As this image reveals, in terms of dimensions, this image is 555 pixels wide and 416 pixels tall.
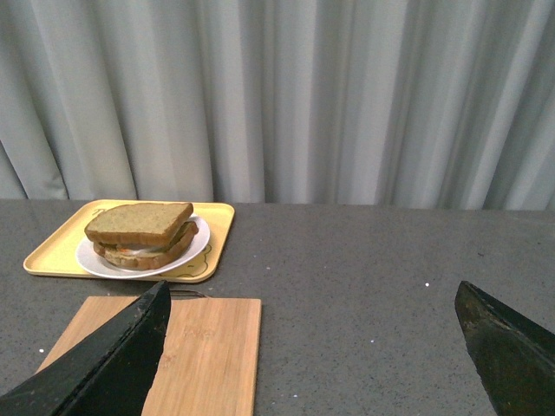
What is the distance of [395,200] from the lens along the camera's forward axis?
29.98 inches

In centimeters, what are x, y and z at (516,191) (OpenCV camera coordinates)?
(49.0, -4.2, 70.4)

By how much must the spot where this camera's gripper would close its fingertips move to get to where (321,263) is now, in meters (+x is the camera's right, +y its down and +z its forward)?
(0.062, 0.059, 0.458)

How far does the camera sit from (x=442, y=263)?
1.834 ft

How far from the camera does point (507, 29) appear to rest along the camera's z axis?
576mm

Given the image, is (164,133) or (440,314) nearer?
(440,314)

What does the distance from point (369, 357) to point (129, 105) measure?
0.587m

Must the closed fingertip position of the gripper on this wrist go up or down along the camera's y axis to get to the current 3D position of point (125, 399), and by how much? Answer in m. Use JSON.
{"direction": "down", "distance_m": 0.019}

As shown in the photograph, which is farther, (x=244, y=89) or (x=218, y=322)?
(x=244, y=89)

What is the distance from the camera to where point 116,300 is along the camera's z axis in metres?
0.467

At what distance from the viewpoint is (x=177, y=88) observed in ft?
1.994

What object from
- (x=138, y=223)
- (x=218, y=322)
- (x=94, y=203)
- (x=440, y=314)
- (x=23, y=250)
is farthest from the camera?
(x=94, y=203)

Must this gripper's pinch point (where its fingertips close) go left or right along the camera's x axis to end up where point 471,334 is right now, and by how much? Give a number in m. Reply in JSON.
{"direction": "right", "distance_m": 0.044}

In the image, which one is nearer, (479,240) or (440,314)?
(440,314)

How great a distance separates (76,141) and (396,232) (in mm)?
623

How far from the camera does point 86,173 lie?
69.1cm

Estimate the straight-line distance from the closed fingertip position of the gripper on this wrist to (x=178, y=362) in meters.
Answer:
0.334

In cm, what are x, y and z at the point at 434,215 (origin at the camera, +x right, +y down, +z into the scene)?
(31.5, 0.6, 69.5)

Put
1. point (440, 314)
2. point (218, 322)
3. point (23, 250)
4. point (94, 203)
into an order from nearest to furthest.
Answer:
point (218, 322) → point (440, 314) → point (23, 250) → point (94, 203)

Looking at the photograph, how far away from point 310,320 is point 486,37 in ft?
1.803

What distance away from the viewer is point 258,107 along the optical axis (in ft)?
2.138

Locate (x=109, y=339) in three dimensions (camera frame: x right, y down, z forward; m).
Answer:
(-0.036, 0.027, 0.074)

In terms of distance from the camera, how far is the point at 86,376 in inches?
2.51

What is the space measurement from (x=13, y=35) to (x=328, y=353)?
0.720 m

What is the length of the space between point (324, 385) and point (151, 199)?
1.762 feet

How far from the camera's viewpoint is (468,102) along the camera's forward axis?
0.635 m

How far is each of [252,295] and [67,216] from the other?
1.472ft
